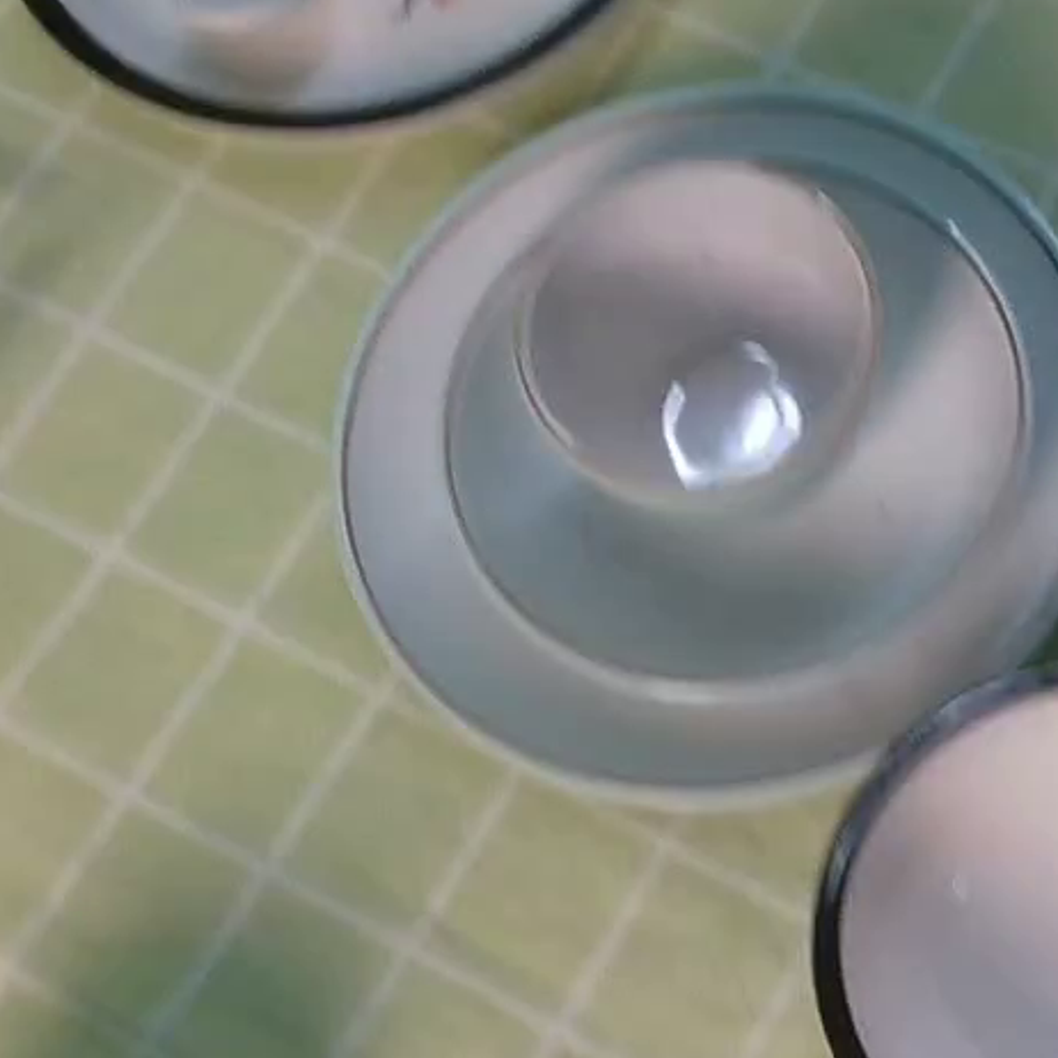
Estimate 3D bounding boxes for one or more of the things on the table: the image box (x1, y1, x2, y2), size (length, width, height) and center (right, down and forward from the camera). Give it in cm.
- white bowl: [515, 160, 879, 506], [6.8, 5.5, 8.6], [4.2, -3.2, 44.4] cm

